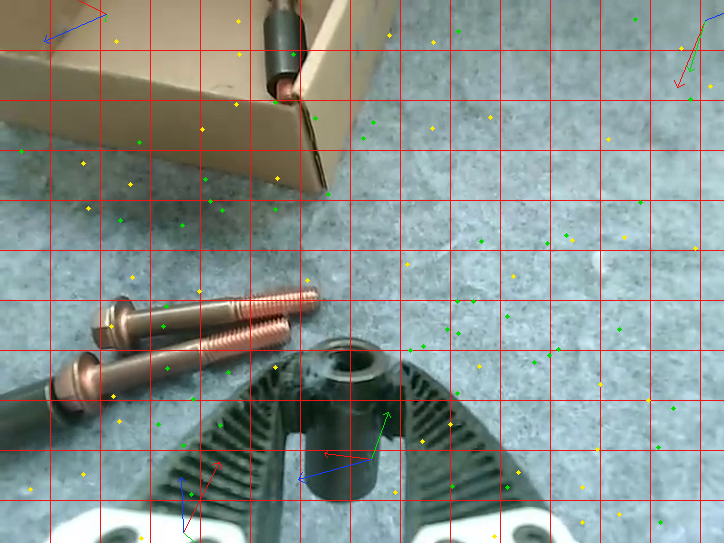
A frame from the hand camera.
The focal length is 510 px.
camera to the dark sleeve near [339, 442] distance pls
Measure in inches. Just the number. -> 4.3
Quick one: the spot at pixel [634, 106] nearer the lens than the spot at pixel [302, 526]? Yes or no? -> no
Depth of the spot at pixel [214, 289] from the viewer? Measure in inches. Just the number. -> 7.3
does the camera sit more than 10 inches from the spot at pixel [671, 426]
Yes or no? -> no
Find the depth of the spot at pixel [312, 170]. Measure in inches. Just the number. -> 7.2
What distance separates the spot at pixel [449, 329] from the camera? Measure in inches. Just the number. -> 6.9
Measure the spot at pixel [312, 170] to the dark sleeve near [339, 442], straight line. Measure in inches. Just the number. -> 4.1
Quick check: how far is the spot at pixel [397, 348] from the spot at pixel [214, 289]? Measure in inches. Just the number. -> 2.8
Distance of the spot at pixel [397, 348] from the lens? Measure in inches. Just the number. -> 6.8
